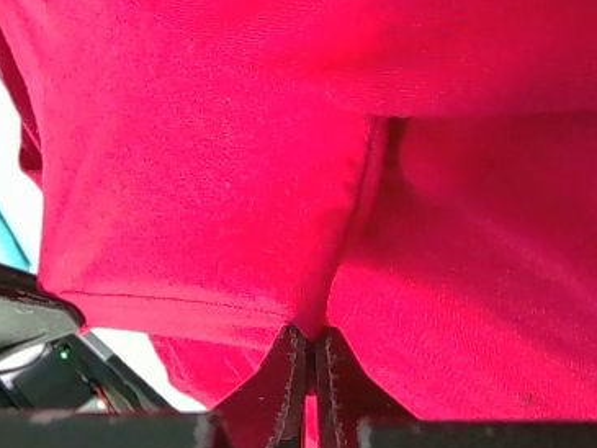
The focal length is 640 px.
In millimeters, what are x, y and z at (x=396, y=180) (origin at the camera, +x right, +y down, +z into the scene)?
(26, -13, 170)

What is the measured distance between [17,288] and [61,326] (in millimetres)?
24

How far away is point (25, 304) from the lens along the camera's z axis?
0.815ft

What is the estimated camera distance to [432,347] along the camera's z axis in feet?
0.611

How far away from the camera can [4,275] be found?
0.827 feet

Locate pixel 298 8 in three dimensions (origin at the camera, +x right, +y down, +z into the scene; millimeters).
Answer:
(0, -53, 150)

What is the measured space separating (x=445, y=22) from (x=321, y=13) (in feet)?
0.102

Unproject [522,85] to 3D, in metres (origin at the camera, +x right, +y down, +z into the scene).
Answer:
(0.047, -0.029, 0.128)

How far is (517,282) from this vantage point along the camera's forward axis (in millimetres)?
165

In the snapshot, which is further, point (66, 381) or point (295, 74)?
point (66, 381)

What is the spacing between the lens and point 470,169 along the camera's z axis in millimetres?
155

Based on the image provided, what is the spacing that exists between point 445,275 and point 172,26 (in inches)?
4.23

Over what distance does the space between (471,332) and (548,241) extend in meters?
0.040

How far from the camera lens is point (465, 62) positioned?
131mm

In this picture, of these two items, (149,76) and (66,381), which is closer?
(149,76)

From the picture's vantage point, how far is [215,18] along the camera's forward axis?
170 millimetres

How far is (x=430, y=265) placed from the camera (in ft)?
0.582

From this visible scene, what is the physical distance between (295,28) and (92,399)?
1.919 ft

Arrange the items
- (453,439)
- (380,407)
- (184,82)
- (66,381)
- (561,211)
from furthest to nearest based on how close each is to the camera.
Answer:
(66,381) → (184,82) → (561,211) → (380,407) → (453,439)

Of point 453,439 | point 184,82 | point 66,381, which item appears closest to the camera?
point 453,439

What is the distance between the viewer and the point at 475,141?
0.501ft

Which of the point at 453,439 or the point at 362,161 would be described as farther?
the point at 362,161

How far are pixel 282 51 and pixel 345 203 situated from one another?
4.5 cm
